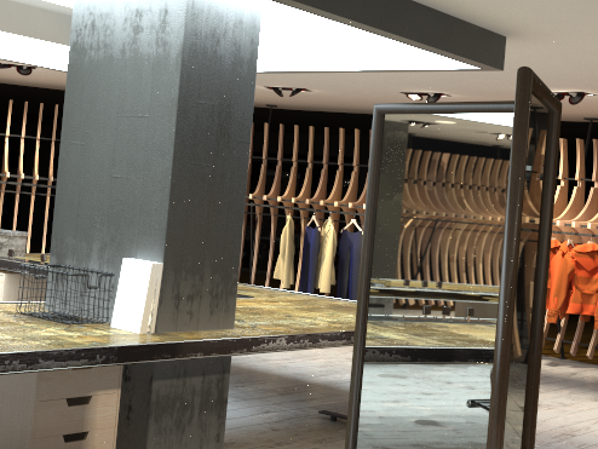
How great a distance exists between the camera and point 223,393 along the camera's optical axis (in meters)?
6.02

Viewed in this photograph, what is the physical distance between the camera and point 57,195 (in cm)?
604

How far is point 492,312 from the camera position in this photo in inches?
151

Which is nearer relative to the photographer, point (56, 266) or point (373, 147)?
point (373, 147)

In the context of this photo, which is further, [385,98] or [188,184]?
[385,98]

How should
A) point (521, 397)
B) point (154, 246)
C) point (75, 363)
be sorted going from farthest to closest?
point (154, 246) → point (75, 363) → point (521, 397)

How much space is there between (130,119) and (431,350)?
2428 millimetres

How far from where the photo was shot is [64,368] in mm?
4641

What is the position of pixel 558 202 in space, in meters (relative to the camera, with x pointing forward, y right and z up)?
(12.67, 2.97, 0.26)

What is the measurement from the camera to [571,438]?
7.84 meters

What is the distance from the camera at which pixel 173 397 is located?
5.69 m

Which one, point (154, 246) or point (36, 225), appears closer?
point (154, 246)

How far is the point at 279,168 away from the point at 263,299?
616 cm

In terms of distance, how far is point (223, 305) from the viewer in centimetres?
596

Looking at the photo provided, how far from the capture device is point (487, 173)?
12.7ft

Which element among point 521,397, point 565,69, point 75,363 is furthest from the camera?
point 565,69

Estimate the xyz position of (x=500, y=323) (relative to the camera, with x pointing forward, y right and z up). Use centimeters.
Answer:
(297, 54, -27)

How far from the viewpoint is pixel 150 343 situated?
515 cm

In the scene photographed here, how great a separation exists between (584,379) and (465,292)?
24.8 ft

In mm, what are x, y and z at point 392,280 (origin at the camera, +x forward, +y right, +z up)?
(4171, 355, -211)

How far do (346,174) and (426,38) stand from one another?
14.6 m

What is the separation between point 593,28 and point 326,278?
6.41m

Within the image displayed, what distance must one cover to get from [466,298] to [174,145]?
2.15 meters
